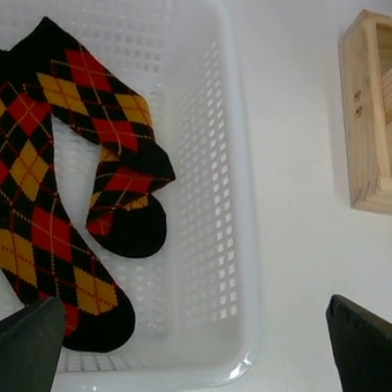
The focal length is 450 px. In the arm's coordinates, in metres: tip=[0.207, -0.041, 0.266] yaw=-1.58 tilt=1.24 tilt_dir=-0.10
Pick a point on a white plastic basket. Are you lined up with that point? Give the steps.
White plastic basket: at (242, 341)
Going straight down, the gripper lands at: (128, 363)
Offset right in the image ~ 0.076 m
Offset up in the image ~ 0.015 m
Image right, in the arm's axes = (cos(yaw), sin(yaw)) = (cos(-1.58), sin(-1.58)) = (-0.009, -1.000)
Image up, in the arm's axes = (-sin(yaw), cos(yaw)) = (1.000, -0.009)
Move = offset right * image right + offset up * image up = 0.076 * (-0.009, -1.000) + 0.015 * (1.000, -0.009) = (0.014, -0.076) m
Target = tip + move = (0.207, -0.041) + (0.014, -0.076) = (0.221, -0.117) m
Length of the move = sqrt(0.014**2 + (-0.076)**2) = 0.077 m
Lined up (within 0.02 m)? 0.077 >= 0.02, so no
